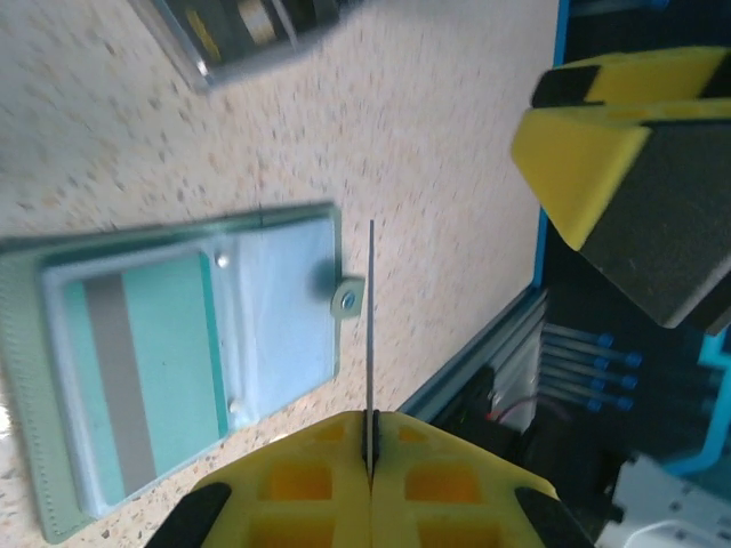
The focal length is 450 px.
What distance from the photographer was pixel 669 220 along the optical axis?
0.109 meters

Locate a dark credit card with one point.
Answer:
[371, 331]

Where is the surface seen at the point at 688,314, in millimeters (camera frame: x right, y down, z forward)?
(91, 12, 124)

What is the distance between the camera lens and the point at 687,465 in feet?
1.966

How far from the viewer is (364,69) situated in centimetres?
24.9

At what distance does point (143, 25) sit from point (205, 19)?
0.069 feet

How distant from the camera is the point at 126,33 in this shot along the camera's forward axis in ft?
0.488

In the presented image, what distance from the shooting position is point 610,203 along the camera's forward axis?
0.371 feet

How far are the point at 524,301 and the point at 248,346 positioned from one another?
18.57 inches

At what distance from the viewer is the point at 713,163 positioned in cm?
10.0

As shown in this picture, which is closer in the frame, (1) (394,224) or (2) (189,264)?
(2) (189,264)

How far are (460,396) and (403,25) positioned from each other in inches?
13.24

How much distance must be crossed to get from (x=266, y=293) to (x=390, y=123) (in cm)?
13.8

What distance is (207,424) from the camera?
0.192 m

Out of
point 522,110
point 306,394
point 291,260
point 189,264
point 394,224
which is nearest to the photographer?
point 189,264

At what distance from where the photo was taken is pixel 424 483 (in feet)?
0.228

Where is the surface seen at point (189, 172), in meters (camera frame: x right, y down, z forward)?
(-0.070, -0.040, 0.176)

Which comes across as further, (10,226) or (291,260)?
(291,260)
